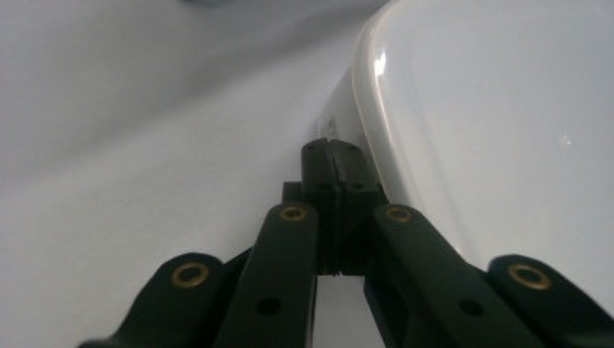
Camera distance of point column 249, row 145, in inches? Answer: That's 5.3 in.
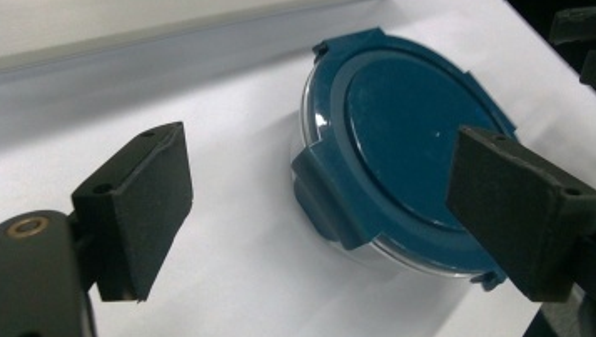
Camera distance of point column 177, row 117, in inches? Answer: That's 8.6 in.
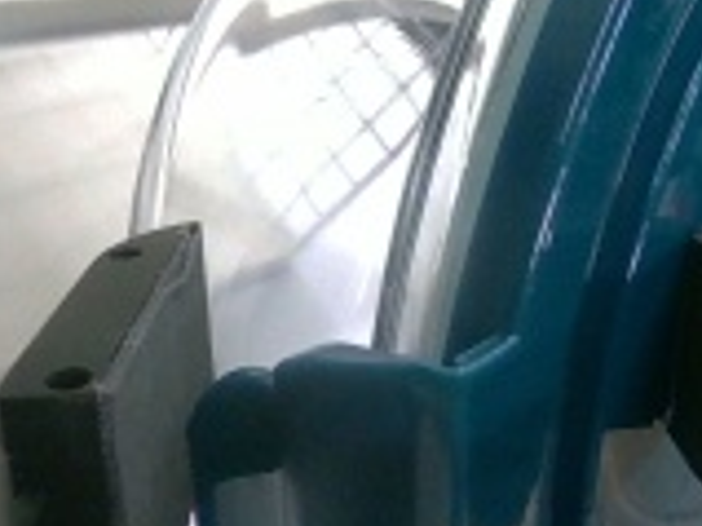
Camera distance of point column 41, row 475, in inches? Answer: That's 3.0 in.
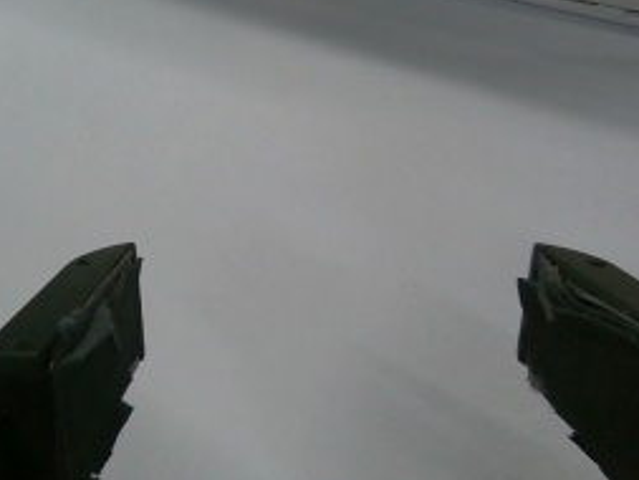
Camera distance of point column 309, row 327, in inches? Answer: That's 6.7 in.
